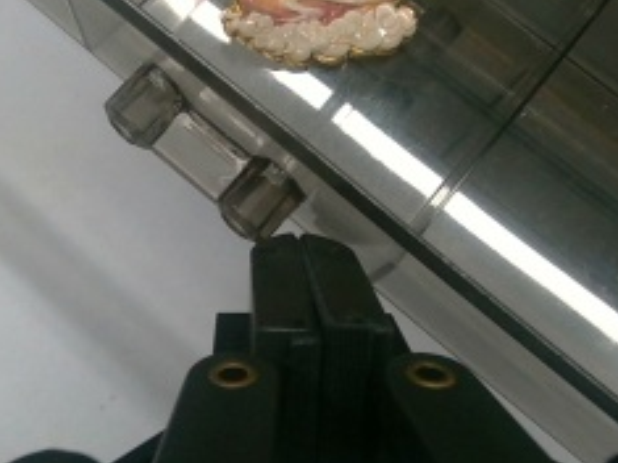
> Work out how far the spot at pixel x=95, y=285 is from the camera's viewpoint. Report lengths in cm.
16.2
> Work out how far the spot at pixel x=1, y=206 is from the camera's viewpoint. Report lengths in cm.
16.2
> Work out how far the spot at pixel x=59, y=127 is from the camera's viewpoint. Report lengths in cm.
17.3
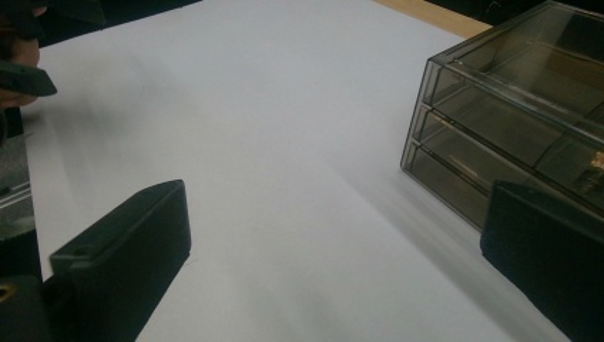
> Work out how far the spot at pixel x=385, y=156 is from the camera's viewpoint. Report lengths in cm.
27.5
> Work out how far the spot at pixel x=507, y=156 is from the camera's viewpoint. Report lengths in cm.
17.7
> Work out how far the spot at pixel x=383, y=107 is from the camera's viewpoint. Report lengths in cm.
31.9
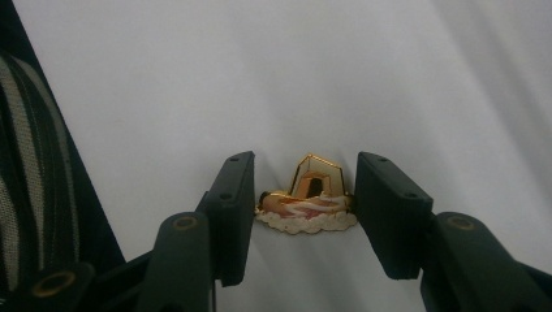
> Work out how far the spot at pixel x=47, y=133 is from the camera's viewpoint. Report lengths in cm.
19.0
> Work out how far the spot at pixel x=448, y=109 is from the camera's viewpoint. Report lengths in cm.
11.5
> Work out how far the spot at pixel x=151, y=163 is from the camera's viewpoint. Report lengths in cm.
11.1
